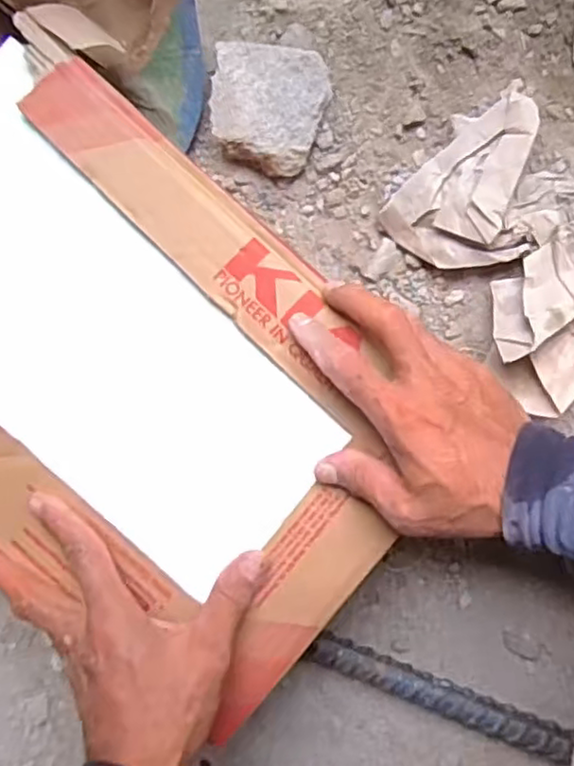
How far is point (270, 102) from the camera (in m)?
0.488
